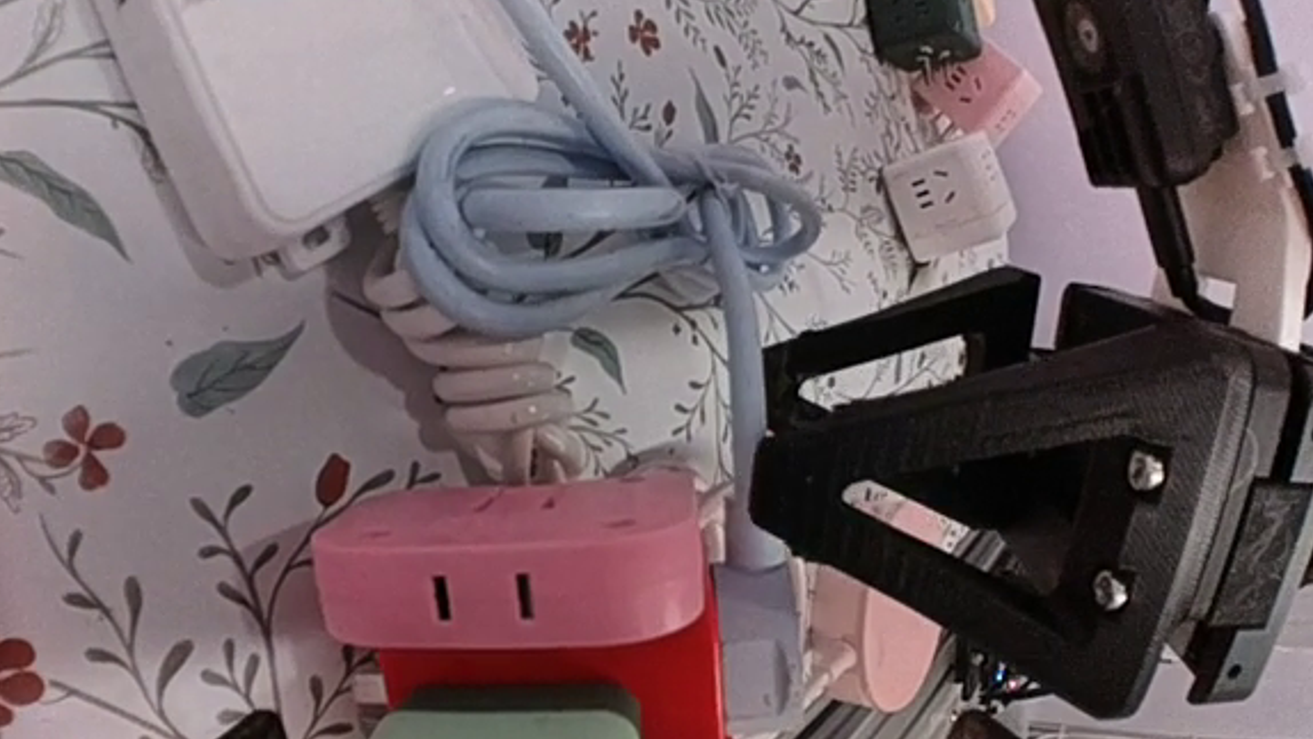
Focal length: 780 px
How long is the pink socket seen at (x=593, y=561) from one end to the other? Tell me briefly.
Estimated 59 mm.
